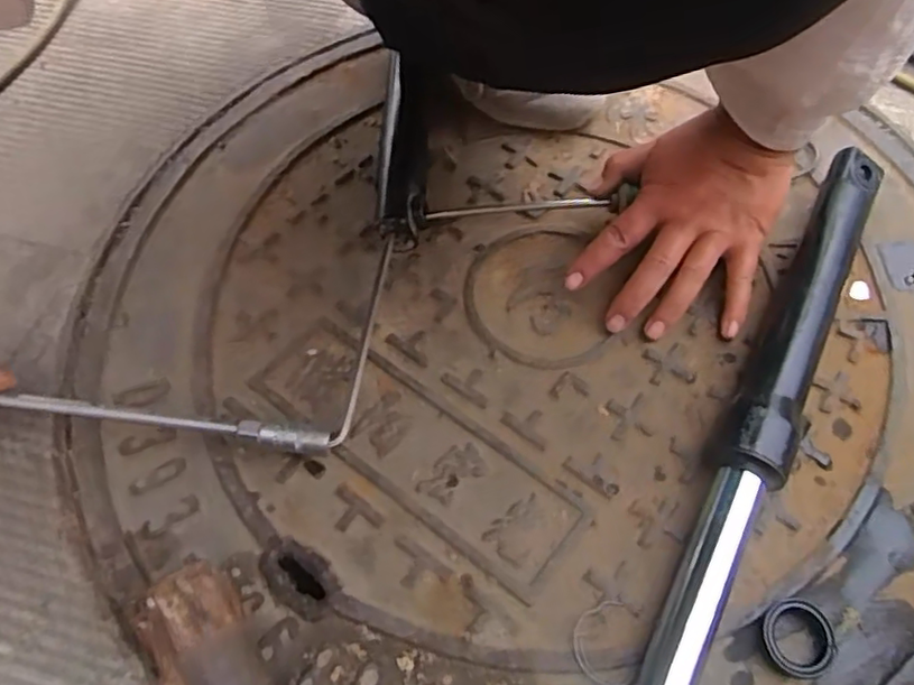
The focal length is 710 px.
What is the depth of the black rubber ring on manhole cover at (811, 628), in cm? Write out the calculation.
Edges: (797, 597), (797, 679)
True size: about 4.1 cm
Size in the image = 679 - 597 = 82 px
Distance from the camera = focal length * true size / size in the image = 710 * 4.1 / 82 = 35.5 cm
